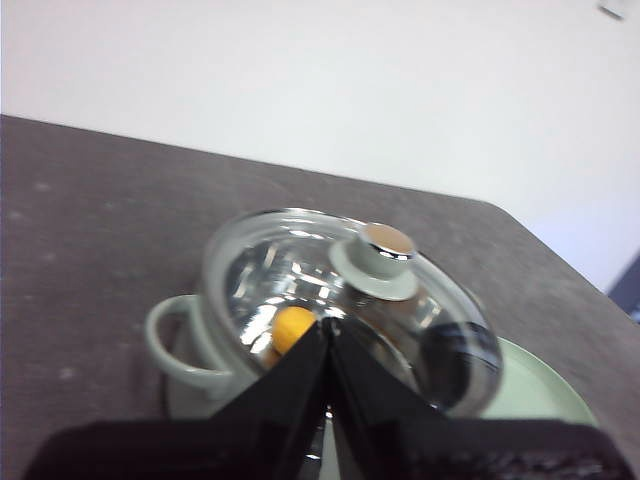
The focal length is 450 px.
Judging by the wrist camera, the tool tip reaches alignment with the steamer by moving down.
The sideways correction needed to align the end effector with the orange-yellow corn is 2.8 cm left.
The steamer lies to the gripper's left.
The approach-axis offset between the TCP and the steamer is 12.4 cm.
